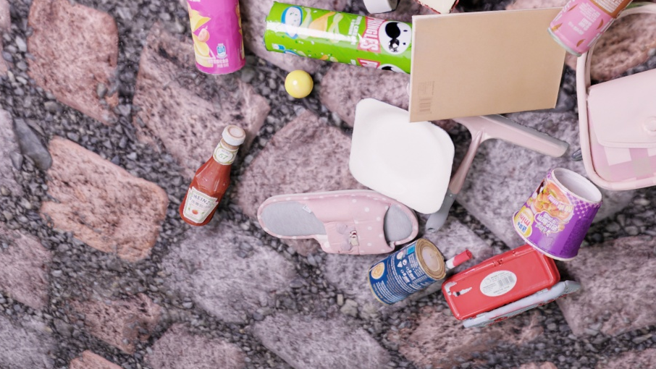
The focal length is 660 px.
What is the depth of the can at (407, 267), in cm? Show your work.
Endpoints: (371, 290), (441, 252)
Actual span ≈ 13.1 cm
Span in the image = sqrt((441 - 371)^2 + (290 - 252)^2) = 80 px
Depth = focal length * actual span / span in the image = 660 * 13.1 / 80 = 108.1 cm
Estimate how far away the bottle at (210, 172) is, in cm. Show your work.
Endpoints: (238, 126), (189, 224)
Actual span ≈ 17.7 cm
Span in the image = sqrt((238 - 189)^2 + (224 - 126)^2) = 110 px
Depth = focal length * actual span / span in the image = 660 * 17.7 / 110 = 106.2 cm
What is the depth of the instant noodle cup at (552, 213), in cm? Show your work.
Endpoints: (578, 173), (539, 251)
Actual span ≈ 12.6 cm
Span in the image = sqrt((578 - 539)^2 + (251 - 173)^2) = 87 px
Depth = focal length * actual span / span in the image = 660 * 12.6 / 87 = 95.6 cm
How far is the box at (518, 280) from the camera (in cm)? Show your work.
Endpoints: (449, 307), (556, 265)
Actual span ≈ 18.9 cm
Span in the image = sqrt((556 - 449)^2 + (307 - 265)^2) = 115 px
Depth = focal length * actual span / span in the image = 660 * 18.9 / 115 = 108.5 cm
